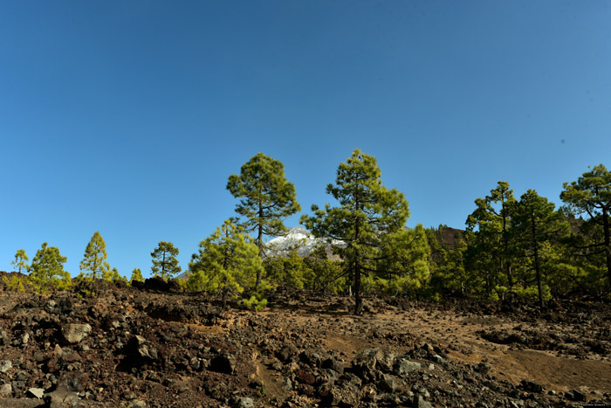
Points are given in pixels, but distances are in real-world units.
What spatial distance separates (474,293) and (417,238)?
2617cm

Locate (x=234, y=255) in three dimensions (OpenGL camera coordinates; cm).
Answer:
(-378, -274, -1778)

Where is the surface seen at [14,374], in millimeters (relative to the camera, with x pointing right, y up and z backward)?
(-7327, -4284, -8422)

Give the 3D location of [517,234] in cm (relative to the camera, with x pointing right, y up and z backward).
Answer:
(1694, -245, -2678)

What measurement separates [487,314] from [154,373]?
2407cm

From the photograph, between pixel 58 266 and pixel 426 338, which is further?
pixel 58 266

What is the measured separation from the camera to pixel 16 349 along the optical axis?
9461 mm

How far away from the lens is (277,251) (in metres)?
25.9

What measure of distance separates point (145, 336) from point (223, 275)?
693 centimetres

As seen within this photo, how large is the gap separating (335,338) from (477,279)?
2990cm

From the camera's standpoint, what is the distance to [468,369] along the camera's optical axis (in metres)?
11.5

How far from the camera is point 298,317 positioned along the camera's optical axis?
1853cm

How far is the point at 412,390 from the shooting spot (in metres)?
9.12

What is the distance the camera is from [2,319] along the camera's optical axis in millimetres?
11008

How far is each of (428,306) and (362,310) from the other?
889 cm

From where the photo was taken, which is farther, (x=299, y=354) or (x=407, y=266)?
(x=407, y=266)

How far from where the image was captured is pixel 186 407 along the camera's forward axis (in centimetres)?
766

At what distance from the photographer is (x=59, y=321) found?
10.6 m

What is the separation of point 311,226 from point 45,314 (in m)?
13.9

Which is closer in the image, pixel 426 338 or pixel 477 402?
pixel 477 402

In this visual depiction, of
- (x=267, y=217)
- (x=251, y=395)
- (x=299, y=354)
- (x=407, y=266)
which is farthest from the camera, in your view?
(x=267, y=217)

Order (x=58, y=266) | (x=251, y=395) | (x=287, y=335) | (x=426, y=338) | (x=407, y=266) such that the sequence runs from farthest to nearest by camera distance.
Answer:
(x=58, y=266)
(x=407, y=266)
(x=426, y=338)
(x=287, y=335)
(x=251, y=395)

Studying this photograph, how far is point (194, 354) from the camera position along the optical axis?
9703 mm
